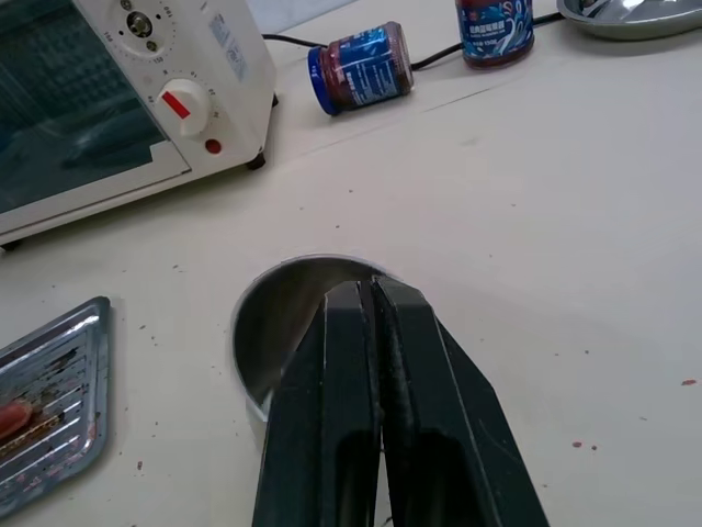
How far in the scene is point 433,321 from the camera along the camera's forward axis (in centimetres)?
7.4

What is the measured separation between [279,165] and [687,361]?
13.05 inches

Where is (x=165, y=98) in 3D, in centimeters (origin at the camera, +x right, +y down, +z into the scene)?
(-13.2, -12.1, 31.5)

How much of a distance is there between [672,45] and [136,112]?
42.1cm

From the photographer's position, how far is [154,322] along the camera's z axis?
313 millimetres

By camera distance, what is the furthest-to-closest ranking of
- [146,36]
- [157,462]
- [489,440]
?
1. [146,36]
2. [157,462]
3. [489,440]

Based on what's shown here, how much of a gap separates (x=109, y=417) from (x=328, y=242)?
17.8cm

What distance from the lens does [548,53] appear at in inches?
14.98

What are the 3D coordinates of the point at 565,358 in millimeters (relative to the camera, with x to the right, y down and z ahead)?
(100, 43, 195)

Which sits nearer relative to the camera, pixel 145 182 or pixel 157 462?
pixel 157 462

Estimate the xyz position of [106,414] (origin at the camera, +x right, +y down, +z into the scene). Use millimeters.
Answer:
(-142, 90, 257)

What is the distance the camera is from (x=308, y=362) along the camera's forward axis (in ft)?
0.223

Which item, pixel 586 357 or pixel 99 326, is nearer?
pixel 586 357

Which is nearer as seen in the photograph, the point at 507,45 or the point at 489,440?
the point at 489,440

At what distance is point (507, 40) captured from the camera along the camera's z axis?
365mm

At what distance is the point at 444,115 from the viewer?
14.71 inches

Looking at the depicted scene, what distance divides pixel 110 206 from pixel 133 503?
10.54 inches

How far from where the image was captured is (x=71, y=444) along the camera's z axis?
0.244m

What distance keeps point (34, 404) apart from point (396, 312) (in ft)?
0.990

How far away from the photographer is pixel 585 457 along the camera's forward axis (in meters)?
0.168

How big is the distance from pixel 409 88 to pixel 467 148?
0.348ft

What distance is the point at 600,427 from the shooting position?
0.173 m

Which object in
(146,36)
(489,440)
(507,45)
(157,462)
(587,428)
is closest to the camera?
(489,440)
